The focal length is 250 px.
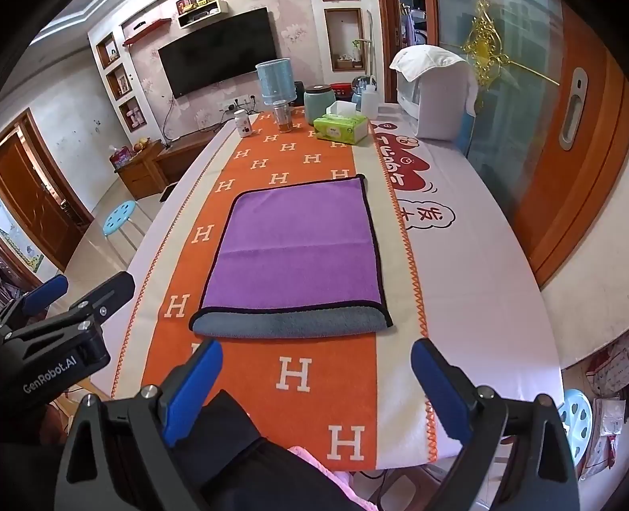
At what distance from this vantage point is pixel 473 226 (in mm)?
408

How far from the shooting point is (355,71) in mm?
1643

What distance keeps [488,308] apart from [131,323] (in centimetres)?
63.6

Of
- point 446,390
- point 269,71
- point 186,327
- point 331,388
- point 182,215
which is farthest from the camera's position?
point 269,71

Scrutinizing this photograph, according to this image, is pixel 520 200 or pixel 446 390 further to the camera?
pixel 520 200

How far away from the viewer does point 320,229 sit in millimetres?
436

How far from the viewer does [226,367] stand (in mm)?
304

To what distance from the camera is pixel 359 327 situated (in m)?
0.307

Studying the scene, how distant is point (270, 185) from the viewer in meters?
0.561

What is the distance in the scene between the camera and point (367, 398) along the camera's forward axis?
25.8 cm

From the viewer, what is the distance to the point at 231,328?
32.8 cm

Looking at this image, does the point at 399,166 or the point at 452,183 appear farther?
the point at 399,166

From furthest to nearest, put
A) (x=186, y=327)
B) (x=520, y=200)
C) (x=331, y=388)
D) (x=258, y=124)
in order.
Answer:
(x=258, y=124) → (x=520, y=200) → (x=186, y=327) → (x=331, y=388)

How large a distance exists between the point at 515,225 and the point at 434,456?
1.584ft

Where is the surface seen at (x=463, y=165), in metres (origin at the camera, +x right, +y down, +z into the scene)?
(0.401, -0.251, 0.543)

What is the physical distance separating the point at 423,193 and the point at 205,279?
471 mm

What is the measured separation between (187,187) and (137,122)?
2.447 meters

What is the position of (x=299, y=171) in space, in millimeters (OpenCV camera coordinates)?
(-37, -209, 580)

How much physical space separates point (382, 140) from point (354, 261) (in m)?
0.464

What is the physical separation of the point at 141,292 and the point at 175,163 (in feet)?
7.253

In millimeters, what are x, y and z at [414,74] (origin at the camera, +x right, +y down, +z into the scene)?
(253, -474, 463)

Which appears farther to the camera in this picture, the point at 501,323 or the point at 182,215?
the point at 182,215

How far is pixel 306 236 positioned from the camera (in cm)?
43.1
